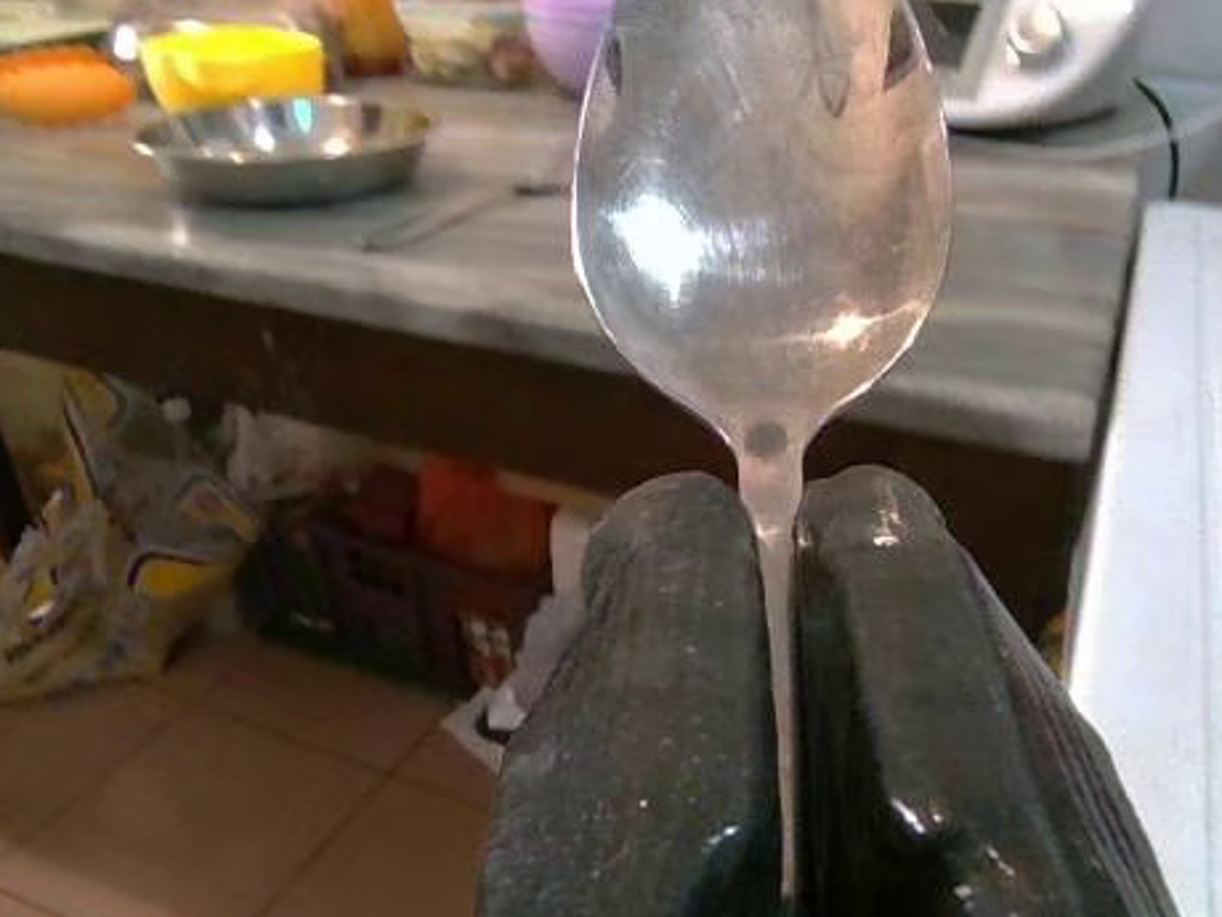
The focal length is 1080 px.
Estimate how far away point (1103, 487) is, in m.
0.326
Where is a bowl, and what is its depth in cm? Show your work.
Pixel: (349, 160)
Edges: (136, 150), (421, 150)
Apparent size = 421 - 136 = 285 px
True size ≈ 14.3 cm
Depth = focal length · true size / apparent size = 1080 · 14.3 / 285 = 54.2 cm
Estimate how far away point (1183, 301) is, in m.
0.484
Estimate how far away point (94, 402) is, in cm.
119.1
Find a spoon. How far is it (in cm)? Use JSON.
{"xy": [763, 152], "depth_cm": 11.7}
